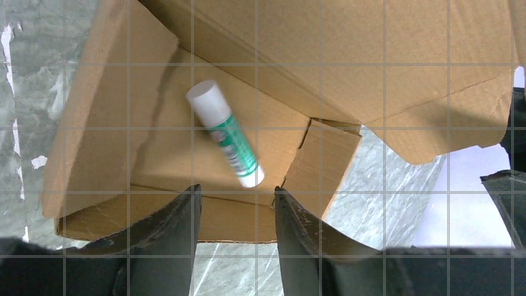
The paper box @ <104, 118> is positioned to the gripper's left.
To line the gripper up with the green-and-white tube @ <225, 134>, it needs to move 1.0 centimeters to the left.
